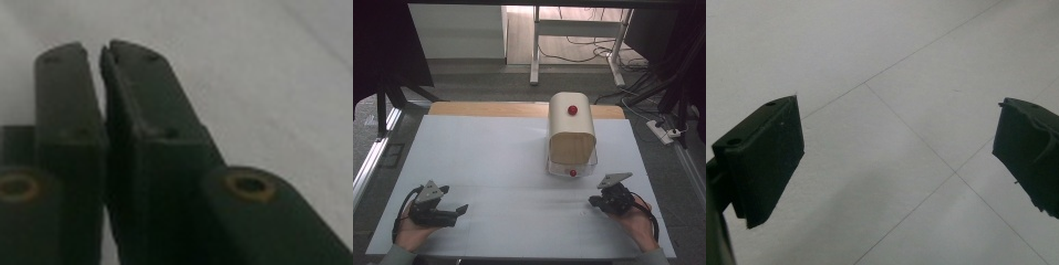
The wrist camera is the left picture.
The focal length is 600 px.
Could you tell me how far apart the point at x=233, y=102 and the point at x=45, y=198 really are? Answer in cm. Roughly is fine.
approximately 7 centimeters
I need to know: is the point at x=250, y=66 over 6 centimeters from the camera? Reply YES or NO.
YES
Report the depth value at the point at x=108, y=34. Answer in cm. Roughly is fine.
approximately 13 centimeters
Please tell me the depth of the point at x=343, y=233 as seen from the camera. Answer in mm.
approximately 129 millimeters
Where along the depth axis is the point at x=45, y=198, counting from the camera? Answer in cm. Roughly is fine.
approximately 7 centimeters
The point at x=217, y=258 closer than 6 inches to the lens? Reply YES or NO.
YES
